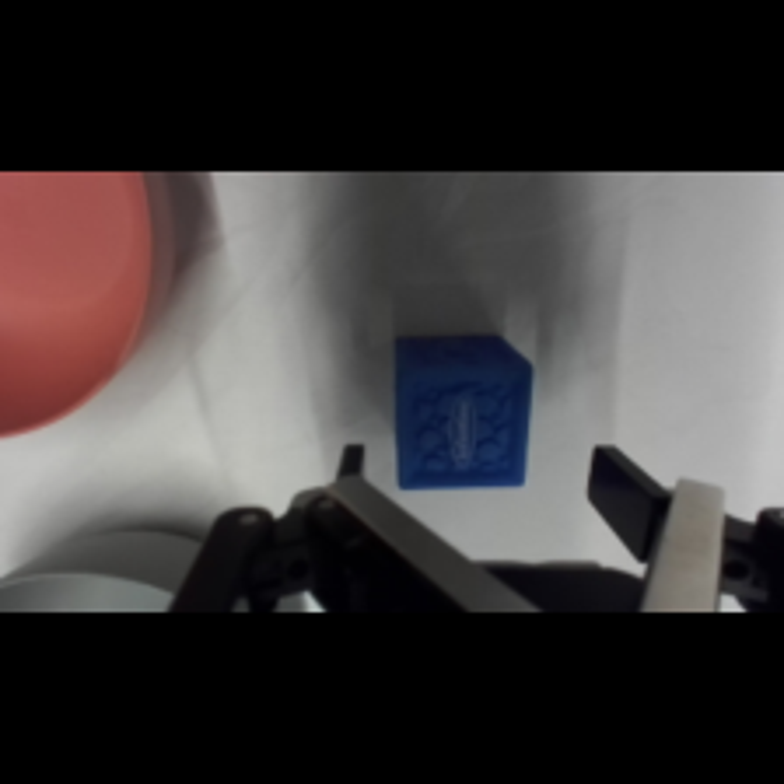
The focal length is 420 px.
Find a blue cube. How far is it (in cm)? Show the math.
Pixel: (463, 404)
Edge pixels: (397, 413), (526, 413)
Span in pixels = 526 − 397 = 129 px
Actual span ≈ 5.2 cm
Distance from the camera = focal length × actual span / span in pixels = 420 × 5.2 / 129 = 16.9 cm
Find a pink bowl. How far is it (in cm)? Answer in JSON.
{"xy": [75, 246], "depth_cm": 19.3}
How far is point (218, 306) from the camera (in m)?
0.199
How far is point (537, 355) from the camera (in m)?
0.206
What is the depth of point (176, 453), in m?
0.224
